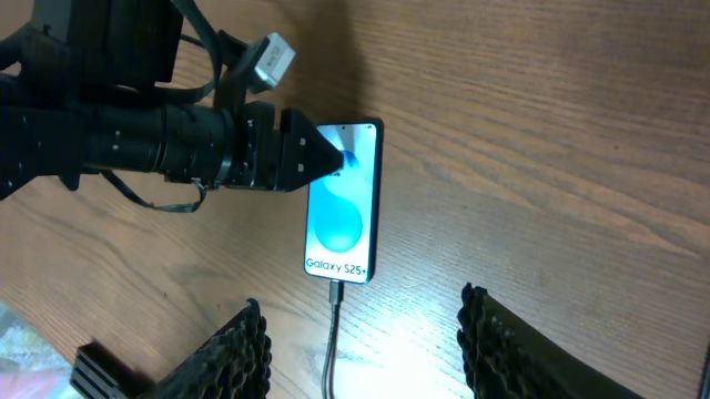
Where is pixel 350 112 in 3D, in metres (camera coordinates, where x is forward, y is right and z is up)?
(0.368, -0.002, 0.087)

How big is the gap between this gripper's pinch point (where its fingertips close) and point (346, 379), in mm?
304

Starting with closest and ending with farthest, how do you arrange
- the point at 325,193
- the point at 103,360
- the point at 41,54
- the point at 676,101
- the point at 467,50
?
the point at 41,54 < the point at 676,101 < the point at 467,50 < the point at 325,193 < the point at 103,360

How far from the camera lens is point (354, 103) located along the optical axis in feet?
1.201

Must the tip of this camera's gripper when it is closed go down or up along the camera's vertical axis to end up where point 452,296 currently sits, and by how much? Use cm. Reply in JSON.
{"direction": "down", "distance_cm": 5.3}

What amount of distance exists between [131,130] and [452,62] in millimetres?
263

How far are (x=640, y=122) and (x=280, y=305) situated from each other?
0.367 m

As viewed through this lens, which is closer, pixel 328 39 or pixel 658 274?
pixel 658 274

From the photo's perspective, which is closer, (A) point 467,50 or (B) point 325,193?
(A) point 467,50

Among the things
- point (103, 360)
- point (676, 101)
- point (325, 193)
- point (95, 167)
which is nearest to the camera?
point (95, 167)

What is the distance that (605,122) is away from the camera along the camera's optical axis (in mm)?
276

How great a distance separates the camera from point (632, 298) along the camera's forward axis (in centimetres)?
26.5

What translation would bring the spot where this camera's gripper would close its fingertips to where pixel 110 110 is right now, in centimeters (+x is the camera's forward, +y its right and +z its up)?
(12.1, -14.6, 8.8)

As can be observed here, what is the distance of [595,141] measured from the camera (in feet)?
0.912

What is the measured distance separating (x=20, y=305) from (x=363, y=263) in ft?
2.197

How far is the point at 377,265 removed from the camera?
0.350 metres

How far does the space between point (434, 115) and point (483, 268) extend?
0.143m

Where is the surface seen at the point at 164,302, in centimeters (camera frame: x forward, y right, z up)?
(47.4, -24.8, -13.8)

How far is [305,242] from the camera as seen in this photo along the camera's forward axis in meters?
0.379

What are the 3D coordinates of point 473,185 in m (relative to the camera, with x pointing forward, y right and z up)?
(0.315, 0.106, 0.011)

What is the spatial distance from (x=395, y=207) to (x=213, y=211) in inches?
9.19

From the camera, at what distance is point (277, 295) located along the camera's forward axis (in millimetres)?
398

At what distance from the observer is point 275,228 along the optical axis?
0.402 metres

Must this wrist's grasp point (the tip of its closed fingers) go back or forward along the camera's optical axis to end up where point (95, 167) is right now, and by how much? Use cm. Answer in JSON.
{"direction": "forward", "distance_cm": 12.7}

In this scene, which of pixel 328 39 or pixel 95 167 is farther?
pixel 328 39

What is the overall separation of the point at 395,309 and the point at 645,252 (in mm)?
202

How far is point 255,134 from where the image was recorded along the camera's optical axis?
0.263 metres
